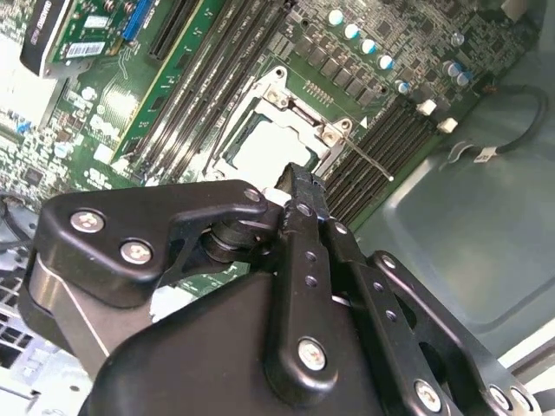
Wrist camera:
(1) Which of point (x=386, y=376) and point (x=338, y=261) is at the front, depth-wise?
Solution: Point (x=386, y=376)
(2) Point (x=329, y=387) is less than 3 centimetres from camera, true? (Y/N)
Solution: N
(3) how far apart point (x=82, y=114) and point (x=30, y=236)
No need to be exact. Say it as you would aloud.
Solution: Twelve centimetres
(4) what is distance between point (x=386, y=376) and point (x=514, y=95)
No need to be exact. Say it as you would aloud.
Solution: Twenty-one centimetres
